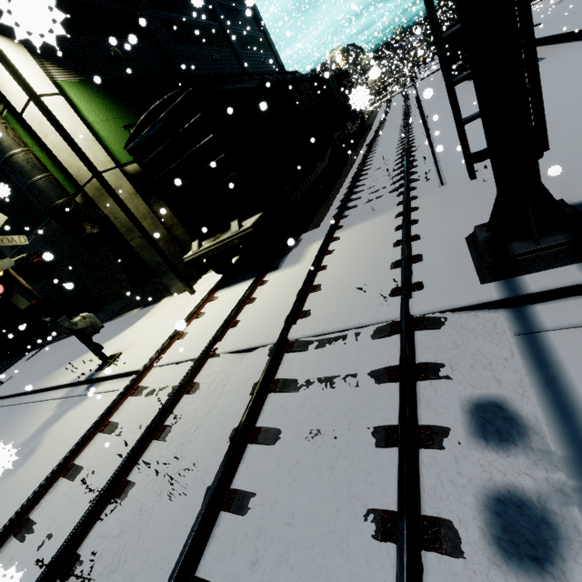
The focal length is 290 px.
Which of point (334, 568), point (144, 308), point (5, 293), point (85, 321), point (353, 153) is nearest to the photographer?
point (334, 568)

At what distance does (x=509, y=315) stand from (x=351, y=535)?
2933 millimetres

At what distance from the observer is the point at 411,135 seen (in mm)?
14164

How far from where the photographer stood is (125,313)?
14.4 m

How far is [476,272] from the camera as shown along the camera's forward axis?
400 cm

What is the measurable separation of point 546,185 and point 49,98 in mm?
13176

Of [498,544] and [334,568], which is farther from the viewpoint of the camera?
[334,568]

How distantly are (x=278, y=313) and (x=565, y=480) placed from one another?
4681 mm

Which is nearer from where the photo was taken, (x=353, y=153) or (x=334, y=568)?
(x=334, y=568)

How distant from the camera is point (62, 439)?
720 cm

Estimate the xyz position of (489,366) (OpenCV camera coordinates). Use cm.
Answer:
(207, 79, 304)

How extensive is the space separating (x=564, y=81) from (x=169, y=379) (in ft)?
52.9

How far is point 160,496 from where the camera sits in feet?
13.0

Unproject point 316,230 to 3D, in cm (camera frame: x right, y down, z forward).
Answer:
(84, -196, 945)

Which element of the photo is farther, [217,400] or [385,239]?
[385,239]

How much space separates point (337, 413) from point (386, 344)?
1.13 m

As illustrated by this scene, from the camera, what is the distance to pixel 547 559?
73.4 inches

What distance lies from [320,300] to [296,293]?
95cm

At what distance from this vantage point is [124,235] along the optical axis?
35.8 feet

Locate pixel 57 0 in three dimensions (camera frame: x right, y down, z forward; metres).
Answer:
(-8.25, -10.27, 10.29)

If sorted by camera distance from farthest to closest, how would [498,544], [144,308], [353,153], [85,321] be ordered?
[353,153] > [144,308] > [85,321] > [498,544]

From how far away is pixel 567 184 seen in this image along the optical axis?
465cm

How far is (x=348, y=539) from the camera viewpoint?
2402 millimetres
